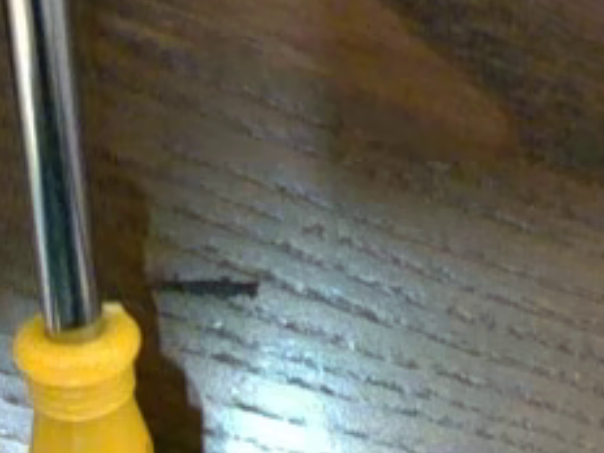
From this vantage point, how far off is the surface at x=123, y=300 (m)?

0.080 m.

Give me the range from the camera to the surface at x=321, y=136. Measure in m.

0.073 m.

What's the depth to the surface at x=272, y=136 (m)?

0.073 m.

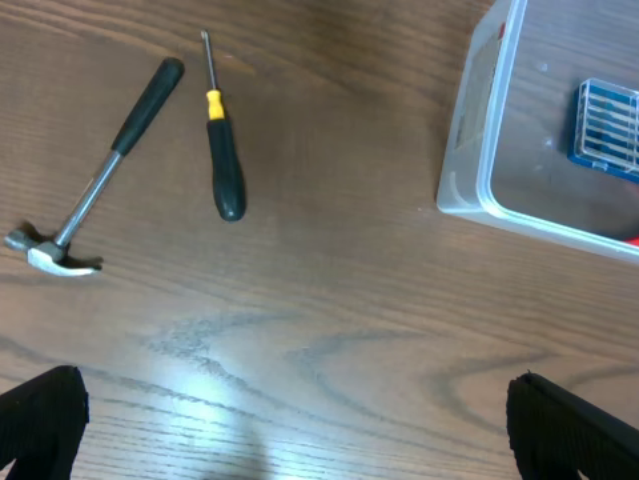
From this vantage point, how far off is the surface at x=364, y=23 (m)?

0.352 m.

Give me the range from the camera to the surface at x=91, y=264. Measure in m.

0.317 m.

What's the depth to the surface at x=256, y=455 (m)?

0.331 m.

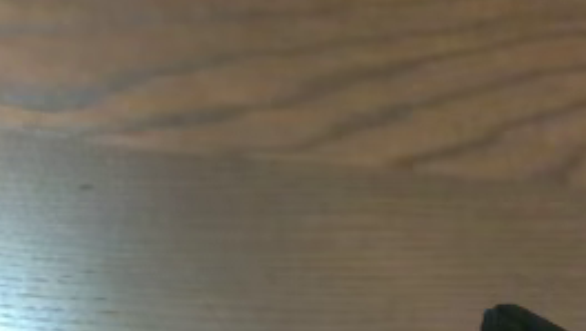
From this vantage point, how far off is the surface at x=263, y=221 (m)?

0.347 m.

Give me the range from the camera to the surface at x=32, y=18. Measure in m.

0.317 m.

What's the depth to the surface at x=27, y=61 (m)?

0.319 m.

